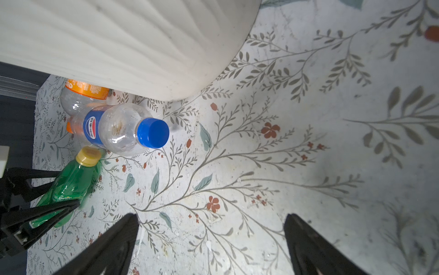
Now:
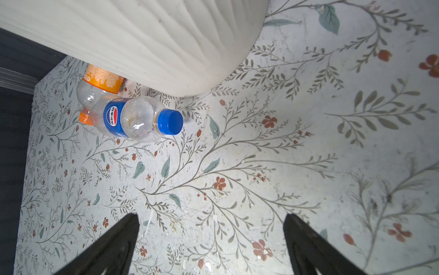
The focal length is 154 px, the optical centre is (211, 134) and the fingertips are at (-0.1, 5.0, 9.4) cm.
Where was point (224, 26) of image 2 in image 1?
[202, 12]
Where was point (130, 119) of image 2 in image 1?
[113, 128]
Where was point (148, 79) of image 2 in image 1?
[119, 86]
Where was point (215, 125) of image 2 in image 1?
[206, 134]
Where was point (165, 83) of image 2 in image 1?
[141, 88]
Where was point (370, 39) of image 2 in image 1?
[411, 12]
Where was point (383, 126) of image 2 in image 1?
[433, 138]
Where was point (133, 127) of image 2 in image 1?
[110, 141]
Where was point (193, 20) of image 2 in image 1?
[153, 5]
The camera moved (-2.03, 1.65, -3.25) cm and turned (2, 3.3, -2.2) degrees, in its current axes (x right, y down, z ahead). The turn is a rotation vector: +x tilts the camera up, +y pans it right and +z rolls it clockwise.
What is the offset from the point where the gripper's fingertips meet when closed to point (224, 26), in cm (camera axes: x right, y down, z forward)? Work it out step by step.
Match in image 1: (202, 12)
Lens distortion: small
With the camera's turn undone = (202, 12) rotated by (-2, -3.3, 2.2) degrees = (198, 20)
Shift in x = 198 - 224 = -26 px
Pixels from centre = 198 - 211 = -13 px
Depth = (focal length × move right - pixels from centre × move ahead) / shift = (154 × (-2.03) - (-13) × (-3.25)) / (-26) = (-312.62 - 42.25) / (-26) = -354.87 / (-26) = 13.6 cm
Right of the camera ≈ 1.1 cm
Down from the camera ≈ -8.8 cm
From the fingertips = (right, down, depth) - fingertips = (1.1, -8.8, 13.6) - (-0.1, 5.0, 9.4) = (1.2, -13.8, 4.2) cm
Between the fingers? no
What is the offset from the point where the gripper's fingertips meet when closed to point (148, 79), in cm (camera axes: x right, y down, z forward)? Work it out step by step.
Match in image 1: (119, 86)
Lens distortion: small
With the camera's turn undone = (119, 86) rotated by (-2, -3.3, 2.2) degrees = (110, 86)
Shift in x = 110 - 148 = -38 px
Pixels from centre = 110 - 211 = -101 px
Depth = (focal length × move right - pixels from centre × move ahead) / shift = (154 × (-2.03) - (-101) × (-3.25)) / (-38) = (-312.62 - 328.25) / (-38) = -640.87 / (-38) = 16.9 cm
Right of the camera ≈ -6.9 cm
Down from the camera ≈ -5.6 cm
From the fingertips = (right, down, depth) - fingertips = (-6.9, -5.6, 16.9) - (-0.1, 5.0, 9.4) = (-6.8, -10.6, 7.5) cm
Between the fingers? no
